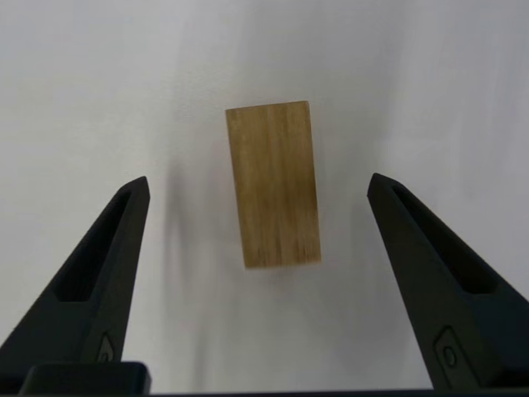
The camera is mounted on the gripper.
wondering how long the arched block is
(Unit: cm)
Approx. 5.6 cm
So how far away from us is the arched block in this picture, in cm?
Approx. 12.2 cm
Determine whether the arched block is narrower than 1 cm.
No
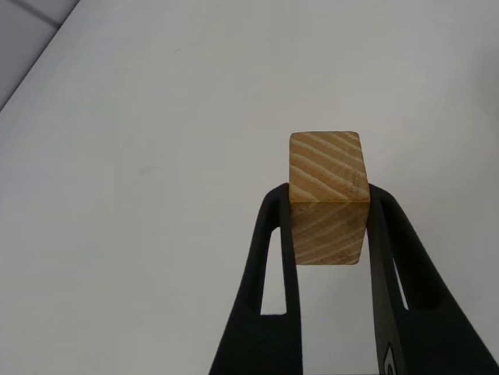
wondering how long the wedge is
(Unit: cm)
Approx. 4.8 cm
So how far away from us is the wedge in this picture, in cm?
Approx. 12.3 cm
